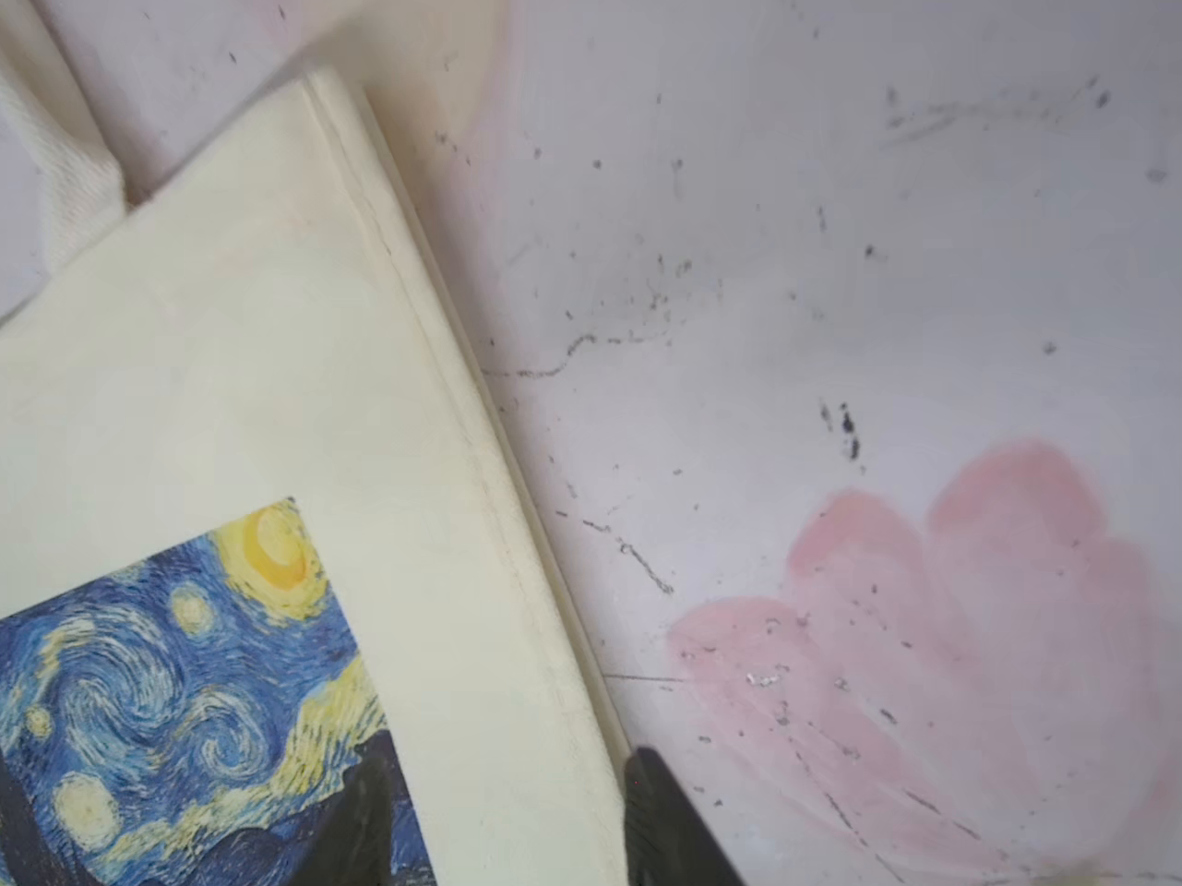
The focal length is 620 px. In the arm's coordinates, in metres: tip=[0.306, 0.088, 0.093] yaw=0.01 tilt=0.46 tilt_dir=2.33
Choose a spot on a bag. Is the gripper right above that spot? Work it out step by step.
Bag: pixel (198, 353)
Spot straight below the gripper: (599, 589)
Error right in the picture ≈ -0.121 m
Error up in the picture ≈ 0.060 m
Picture right, in the arm's axes = (cos(yaw), sin(yaw)) = (cos(0.01), sin(0.01)) = (1.000, 0.010)
Picture up, in the arm's axes = (-sin(yaw), cos(yaw)) = (-0.010, 1.000)
Move = error right × picture right + error up × picture up = -0.121 × (1.000, 0.010) + 0.060 × (-0.010, 1.000) = (-0.122, 0.059) m
New position = tip + move = (0.306, 0.088) + (-0.122, 0.059) = (0.184, 0.147) m
Distance to move = √((-0.122)² + 0.059²) = 0.136 m
Lined up (within 0.02 m)? 0.136 ≥ 0.02, so no
